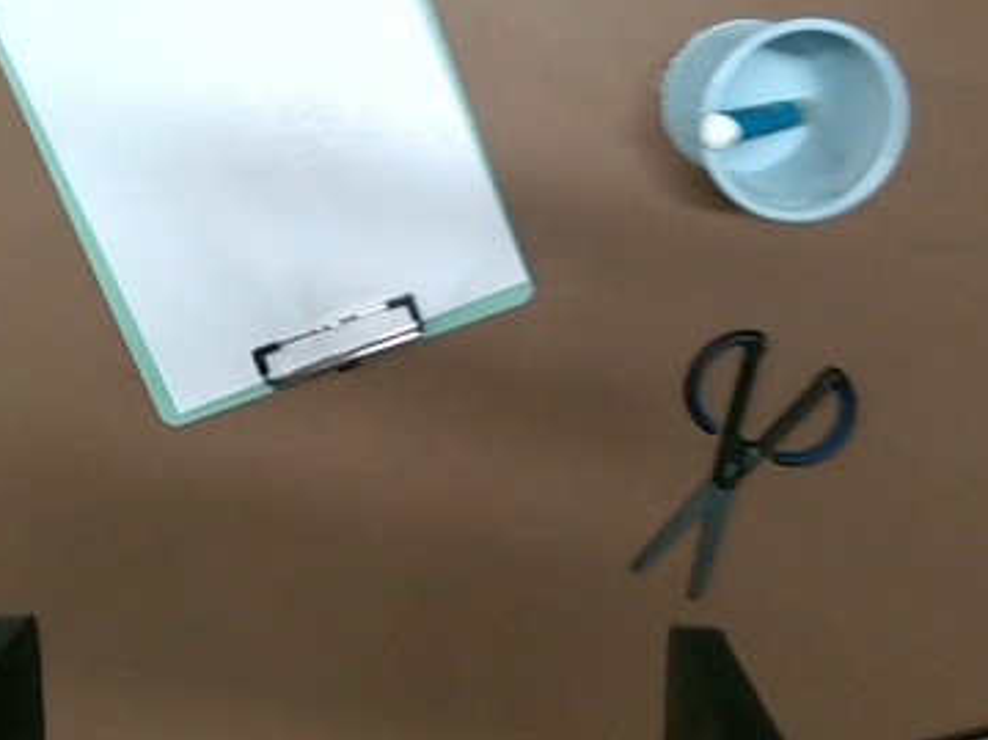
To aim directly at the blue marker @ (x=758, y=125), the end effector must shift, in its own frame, up.
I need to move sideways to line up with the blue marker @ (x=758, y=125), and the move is 0.162 meters to the right.
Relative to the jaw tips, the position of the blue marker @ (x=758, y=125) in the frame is higher.
